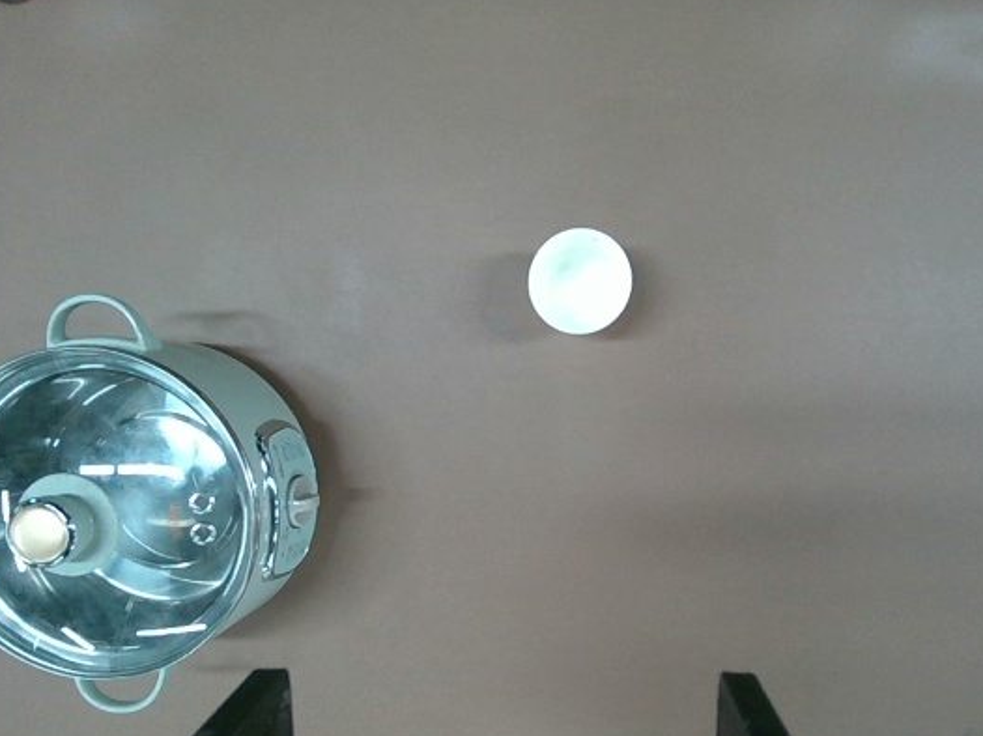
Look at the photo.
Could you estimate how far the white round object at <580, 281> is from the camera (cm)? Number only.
54.9
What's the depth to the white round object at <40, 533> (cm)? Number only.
46.1
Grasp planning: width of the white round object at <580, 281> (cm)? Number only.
7.5
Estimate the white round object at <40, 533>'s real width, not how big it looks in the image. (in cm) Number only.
4.0
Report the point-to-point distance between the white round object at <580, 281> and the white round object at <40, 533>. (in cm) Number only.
40.4
